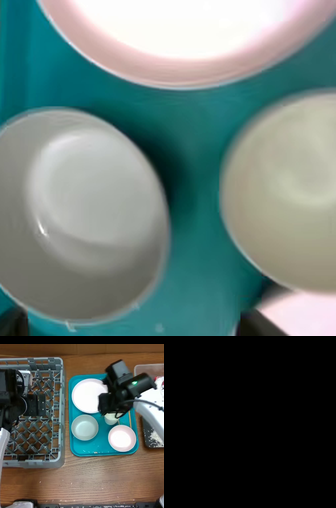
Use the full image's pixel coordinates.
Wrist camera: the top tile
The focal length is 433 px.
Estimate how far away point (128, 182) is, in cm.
25.6
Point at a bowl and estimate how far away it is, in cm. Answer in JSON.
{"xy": [69, 217], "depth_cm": 27.7}
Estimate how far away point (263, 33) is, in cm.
22.2
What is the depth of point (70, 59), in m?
0.265
